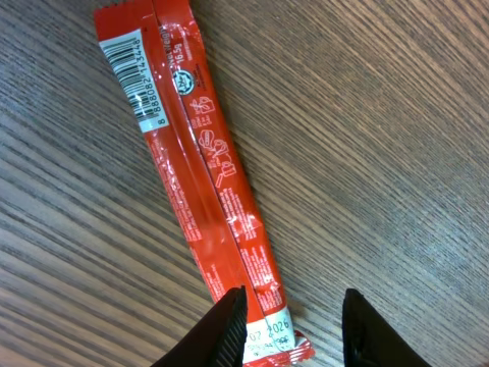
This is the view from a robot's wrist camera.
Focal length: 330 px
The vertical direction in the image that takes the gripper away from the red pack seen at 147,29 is down.
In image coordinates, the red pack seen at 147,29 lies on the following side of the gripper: left.
